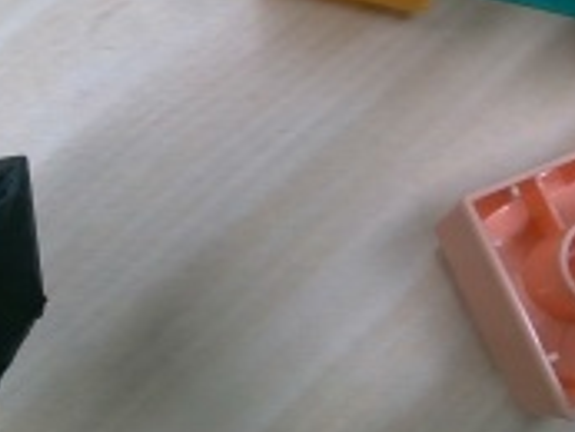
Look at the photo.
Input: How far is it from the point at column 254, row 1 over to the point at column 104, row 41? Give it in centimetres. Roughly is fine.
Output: approx. 3 centimetres
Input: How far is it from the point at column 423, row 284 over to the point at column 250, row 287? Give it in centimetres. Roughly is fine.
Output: approx. 3 centimetres
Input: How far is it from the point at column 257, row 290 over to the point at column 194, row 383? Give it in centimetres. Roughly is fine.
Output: approx. 2 centimetres
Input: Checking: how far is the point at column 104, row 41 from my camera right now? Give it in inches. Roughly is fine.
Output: approx. 5 inches
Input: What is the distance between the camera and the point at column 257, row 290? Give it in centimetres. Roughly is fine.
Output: approx. 12 centimetres
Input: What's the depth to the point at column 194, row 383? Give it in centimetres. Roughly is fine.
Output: approx. 12 centimetres
